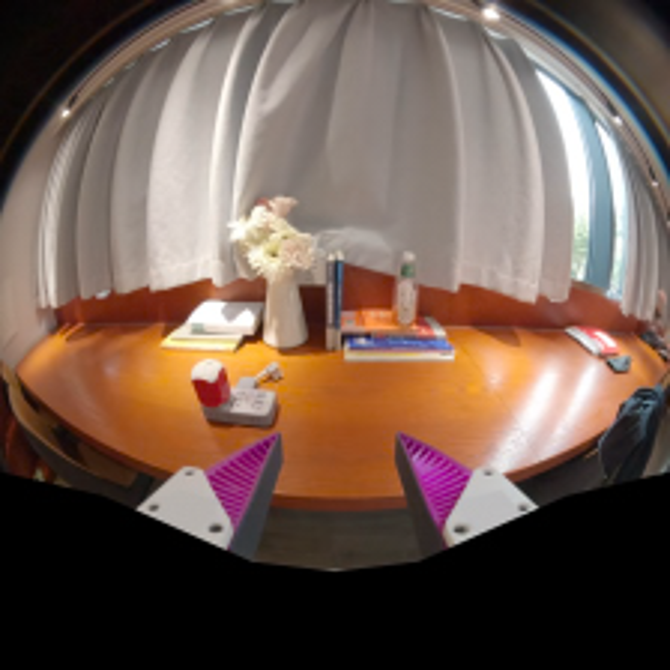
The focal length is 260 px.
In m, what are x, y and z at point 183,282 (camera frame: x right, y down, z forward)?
(-0.478, -0.163, 0.716)

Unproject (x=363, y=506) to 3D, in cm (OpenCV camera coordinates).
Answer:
(4.0, 25.1, 31.8)

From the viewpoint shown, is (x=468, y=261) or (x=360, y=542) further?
(x=360, y=542)

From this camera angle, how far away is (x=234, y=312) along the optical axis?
29.87 inches

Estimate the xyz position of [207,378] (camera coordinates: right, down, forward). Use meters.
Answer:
(-0.213, 0.074, 0.397)

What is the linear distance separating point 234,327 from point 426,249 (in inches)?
22.72

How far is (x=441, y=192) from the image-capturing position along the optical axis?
0.575 meters

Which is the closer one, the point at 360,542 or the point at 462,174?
the point at 462,174

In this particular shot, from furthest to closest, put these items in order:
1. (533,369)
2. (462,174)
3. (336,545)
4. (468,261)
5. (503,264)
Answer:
1. (336,545)
2. (468,261)
3. (503,264)
4. (533,369)
5. (462,174)

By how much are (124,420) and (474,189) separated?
43.81 inches

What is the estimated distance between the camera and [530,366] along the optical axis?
0.596m

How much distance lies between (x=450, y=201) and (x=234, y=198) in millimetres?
548

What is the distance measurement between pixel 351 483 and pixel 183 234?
78.3cm

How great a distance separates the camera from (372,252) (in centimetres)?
74.6

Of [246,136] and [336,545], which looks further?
[336,545]

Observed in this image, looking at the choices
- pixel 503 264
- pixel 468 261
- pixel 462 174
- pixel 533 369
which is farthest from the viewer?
pixel 468 261

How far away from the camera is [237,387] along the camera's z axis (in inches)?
19.51

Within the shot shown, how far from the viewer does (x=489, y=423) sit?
16.83 inches

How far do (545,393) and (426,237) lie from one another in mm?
529

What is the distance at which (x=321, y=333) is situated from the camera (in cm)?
79.0

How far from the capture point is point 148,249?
60.4 cm

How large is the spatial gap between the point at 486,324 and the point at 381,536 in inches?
38.19

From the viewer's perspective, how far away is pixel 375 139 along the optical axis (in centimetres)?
59.5
